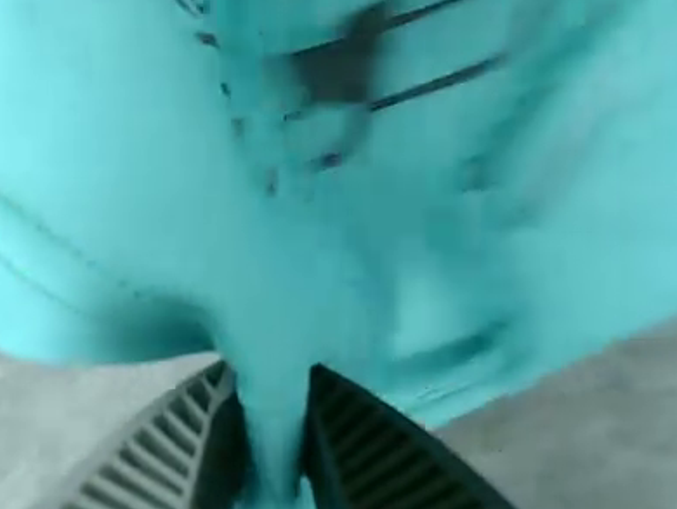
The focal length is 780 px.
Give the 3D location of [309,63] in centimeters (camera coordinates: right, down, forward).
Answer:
(-0.7, -4.5, 18.3)

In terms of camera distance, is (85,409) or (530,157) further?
(85,409)

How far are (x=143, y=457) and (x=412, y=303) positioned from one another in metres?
0.10

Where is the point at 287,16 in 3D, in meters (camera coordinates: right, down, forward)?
(-0.012, -0.055, 0.180)

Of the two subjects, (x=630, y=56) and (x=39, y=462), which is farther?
(x=39, y=462)

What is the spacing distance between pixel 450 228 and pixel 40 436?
0.13 metres

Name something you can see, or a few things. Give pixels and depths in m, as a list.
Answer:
- cloth [282,146]: 0.183 m

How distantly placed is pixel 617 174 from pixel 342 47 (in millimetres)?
72

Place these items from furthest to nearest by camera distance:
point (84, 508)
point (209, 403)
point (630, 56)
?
point (630, 56) → point (209, 403) → point (84, 508)

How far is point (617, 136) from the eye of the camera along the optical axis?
0.19m

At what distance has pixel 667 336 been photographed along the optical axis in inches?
8.41

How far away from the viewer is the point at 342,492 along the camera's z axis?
0.10 metres

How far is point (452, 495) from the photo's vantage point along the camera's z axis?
0.10 metres

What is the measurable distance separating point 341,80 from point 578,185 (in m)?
0.06

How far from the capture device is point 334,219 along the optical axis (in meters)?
0.19

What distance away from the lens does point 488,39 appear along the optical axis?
0.18 metres

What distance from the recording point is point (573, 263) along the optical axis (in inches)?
7.70

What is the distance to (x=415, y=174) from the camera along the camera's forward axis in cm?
19.2
